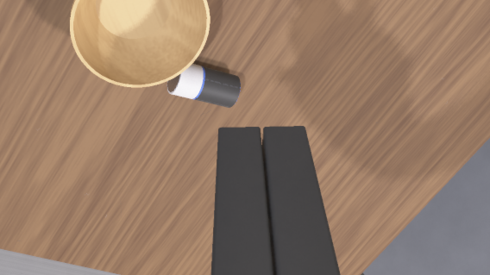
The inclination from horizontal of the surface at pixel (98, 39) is 56 degrees.
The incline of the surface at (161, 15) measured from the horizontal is 0 degrees.
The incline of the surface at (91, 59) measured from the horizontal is 80 degrees.
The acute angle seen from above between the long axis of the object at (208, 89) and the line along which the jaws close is 25 degrees.
